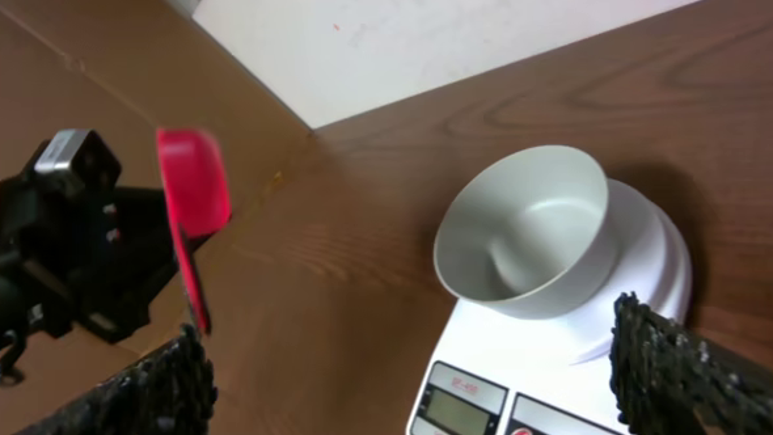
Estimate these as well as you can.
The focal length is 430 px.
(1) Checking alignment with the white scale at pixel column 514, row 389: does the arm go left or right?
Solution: right
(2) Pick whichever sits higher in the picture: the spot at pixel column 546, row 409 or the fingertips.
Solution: the fingertips
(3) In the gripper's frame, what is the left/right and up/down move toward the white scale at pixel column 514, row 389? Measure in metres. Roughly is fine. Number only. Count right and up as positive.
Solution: (0.07, -0.14)
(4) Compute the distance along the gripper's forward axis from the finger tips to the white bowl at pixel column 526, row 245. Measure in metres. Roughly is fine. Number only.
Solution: 0.19
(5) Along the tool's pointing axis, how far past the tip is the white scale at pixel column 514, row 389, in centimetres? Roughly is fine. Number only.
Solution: 12
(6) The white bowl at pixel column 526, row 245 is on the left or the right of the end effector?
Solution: right
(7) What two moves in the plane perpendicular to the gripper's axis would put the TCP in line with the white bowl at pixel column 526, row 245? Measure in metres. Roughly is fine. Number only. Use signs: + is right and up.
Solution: (0.09, -0.08)
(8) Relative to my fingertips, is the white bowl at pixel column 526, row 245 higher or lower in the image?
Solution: higher
